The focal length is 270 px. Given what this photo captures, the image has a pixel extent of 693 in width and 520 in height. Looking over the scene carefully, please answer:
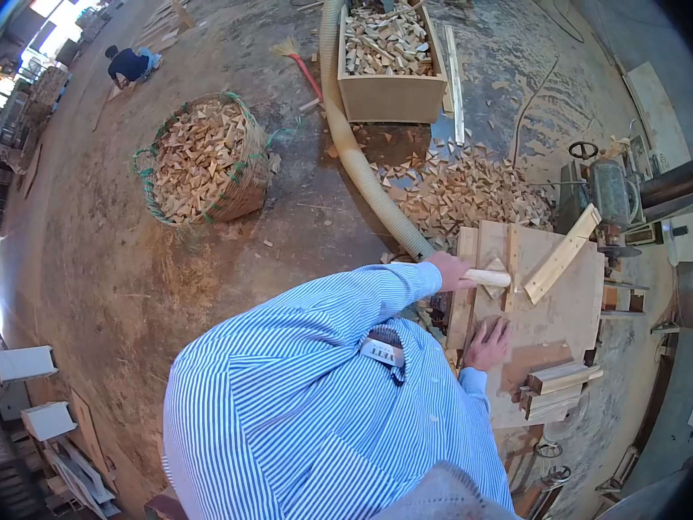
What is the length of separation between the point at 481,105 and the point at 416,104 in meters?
0.629

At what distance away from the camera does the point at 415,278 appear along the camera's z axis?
526mm

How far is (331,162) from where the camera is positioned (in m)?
1.603

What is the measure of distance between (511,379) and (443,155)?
134.3 cm

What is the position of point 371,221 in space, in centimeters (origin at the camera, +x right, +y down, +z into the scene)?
(14.4, -22.5, 154.3)

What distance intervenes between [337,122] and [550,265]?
1378mm

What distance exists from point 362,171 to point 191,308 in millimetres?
1487

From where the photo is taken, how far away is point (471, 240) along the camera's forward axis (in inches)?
26.89

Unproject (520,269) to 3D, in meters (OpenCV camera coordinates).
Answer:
(0.492, 0.025, 0.641)

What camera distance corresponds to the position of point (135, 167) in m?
1.131

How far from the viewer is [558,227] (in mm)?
1155

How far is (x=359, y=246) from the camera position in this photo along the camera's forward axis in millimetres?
1539

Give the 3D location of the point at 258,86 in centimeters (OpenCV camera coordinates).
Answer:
(-68.1, -138.2, 170.8)

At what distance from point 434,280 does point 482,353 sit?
0.796 feet

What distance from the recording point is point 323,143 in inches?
64.25

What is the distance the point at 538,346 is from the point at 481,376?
0.234m

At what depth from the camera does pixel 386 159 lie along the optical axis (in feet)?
5.030

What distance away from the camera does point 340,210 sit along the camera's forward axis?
1.572m
